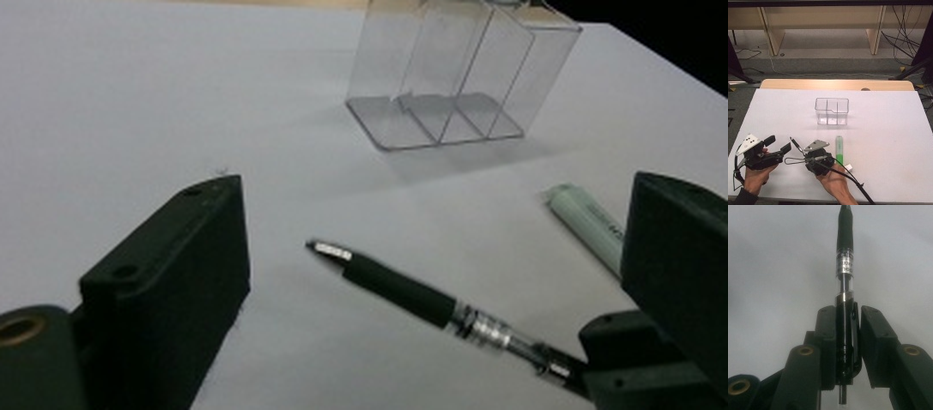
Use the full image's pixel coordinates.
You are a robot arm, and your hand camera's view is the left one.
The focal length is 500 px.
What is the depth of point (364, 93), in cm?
31.0
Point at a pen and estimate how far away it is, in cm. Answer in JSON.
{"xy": [417, 295], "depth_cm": 16.5}
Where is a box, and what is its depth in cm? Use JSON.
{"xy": [451, 52], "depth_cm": 27.4}
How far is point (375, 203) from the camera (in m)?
0.264
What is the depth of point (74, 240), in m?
0.196
